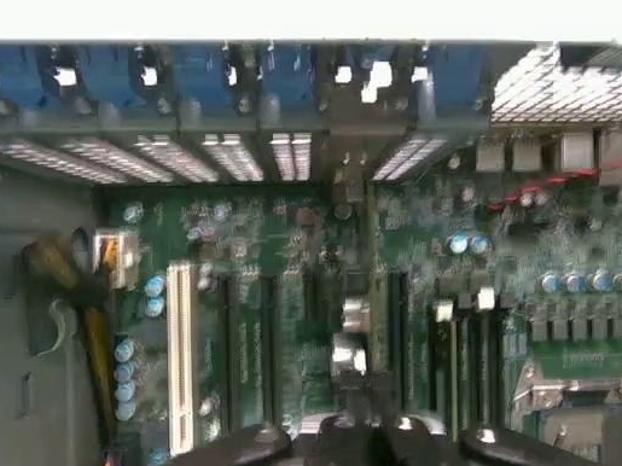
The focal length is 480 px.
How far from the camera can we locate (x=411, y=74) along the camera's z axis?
0.123 m

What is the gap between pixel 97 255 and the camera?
0.204m

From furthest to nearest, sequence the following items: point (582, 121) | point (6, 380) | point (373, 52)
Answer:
point (582, 121)
point (6, 380)
point (373, 52)

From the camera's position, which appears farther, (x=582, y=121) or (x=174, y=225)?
(x=174, y=225)

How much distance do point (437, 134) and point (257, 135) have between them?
0.166 feet

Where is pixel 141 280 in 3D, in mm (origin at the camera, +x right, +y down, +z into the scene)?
(-80, 23, 230)

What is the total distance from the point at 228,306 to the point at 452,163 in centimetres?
12.7

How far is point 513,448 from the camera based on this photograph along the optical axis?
0.095 meters

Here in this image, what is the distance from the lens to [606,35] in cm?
8.4

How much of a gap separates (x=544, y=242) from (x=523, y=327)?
0.044 metres

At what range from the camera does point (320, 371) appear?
0.229 m

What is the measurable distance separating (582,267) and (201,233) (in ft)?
0.624

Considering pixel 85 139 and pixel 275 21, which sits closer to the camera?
pixel 275 21

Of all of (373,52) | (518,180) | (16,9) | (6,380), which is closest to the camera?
(16,9)

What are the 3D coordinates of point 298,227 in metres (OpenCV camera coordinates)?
(-0.006, -0.003, 0.232)

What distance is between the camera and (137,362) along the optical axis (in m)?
0.227

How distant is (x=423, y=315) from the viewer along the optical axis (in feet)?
0.755

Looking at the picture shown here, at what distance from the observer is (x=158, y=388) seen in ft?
0.748

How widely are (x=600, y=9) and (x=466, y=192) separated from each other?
148 mm

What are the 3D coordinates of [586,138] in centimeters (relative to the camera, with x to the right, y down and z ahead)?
(12.4, -4.3, 20.6)

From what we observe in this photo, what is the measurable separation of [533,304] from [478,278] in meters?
0.032

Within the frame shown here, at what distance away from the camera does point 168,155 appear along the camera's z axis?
16.0cm
